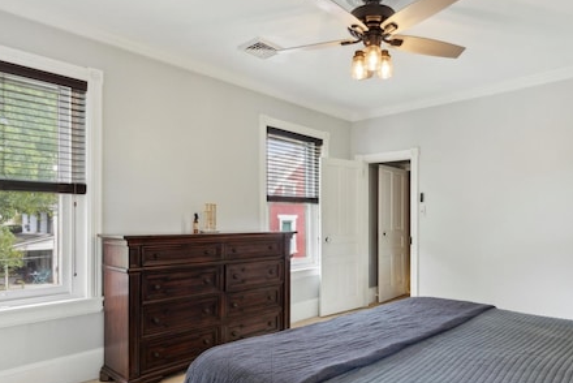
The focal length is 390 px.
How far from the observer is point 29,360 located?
2785 mm

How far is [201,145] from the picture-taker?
12.2 feet

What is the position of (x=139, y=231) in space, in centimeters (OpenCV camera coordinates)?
(-116, 33, 331)

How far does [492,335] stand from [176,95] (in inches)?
122

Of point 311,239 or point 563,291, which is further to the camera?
point 311,239

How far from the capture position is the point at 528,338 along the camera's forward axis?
62.1 inches

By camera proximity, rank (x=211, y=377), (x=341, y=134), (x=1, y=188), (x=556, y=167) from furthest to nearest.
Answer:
(x=341, y=134) > (x=556, y=167) > (x=1, y=188) > (x=211, y=377)

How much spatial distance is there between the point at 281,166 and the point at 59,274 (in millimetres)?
2310

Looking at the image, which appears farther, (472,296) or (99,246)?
(472,296)

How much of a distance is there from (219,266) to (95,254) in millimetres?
888

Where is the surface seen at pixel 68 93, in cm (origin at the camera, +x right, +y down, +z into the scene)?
(-154, -69, 309)

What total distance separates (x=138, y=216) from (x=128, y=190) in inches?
8.7

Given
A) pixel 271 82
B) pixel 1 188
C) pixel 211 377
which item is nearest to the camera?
pixel 211 377

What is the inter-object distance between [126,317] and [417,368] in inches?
82.8

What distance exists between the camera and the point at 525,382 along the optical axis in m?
1.13

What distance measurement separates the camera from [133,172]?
330 centimetres

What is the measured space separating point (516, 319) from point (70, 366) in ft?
9.84

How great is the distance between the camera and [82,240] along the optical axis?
3050mm

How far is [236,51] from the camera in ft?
11.3

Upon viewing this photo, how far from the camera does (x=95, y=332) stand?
120 inches

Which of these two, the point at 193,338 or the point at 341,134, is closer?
the point at 193,338

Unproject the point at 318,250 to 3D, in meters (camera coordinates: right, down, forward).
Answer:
(0.41, 0.74, 4.72)

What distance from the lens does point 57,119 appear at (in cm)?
304
